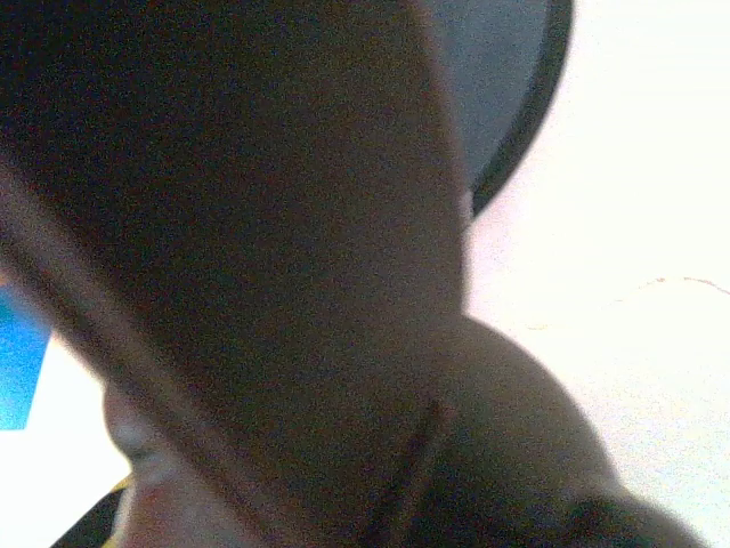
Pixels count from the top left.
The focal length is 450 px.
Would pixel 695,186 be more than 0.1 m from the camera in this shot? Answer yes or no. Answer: Yes.
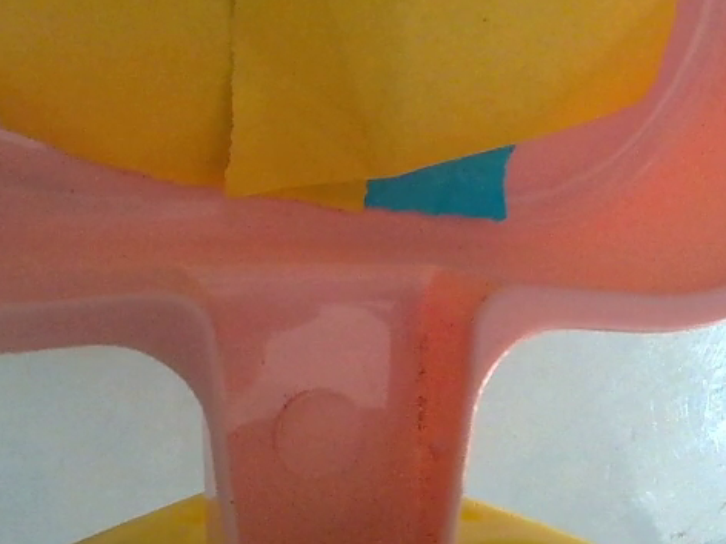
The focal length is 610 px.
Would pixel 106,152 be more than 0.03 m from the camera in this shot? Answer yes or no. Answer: Yes.
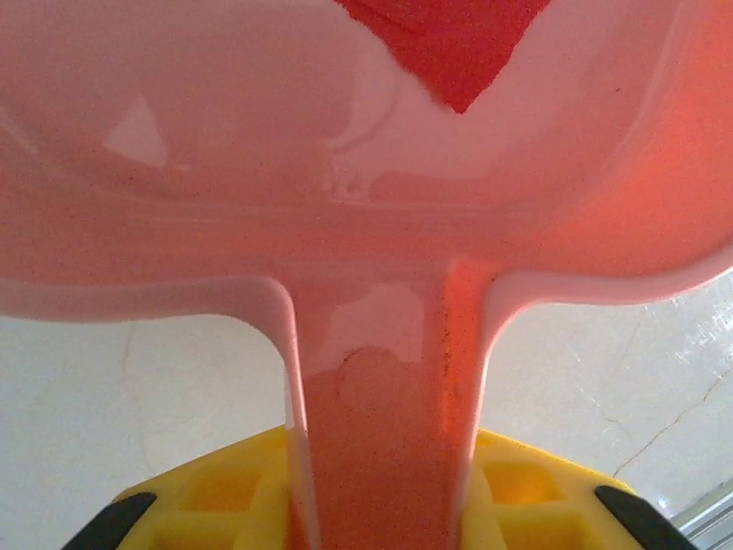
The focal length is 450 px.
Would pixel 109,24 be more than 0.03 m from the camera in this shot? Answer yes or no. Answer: Yes.
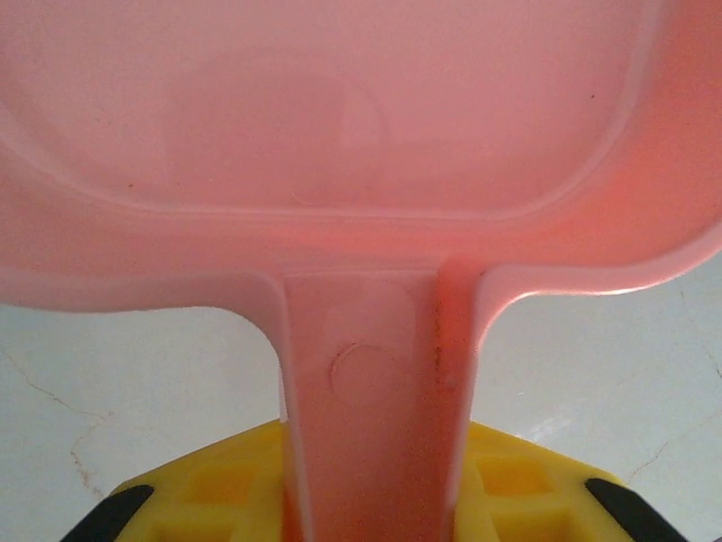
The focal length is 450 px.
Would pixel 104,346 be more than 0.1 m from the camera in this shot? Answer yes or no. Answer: Yes.
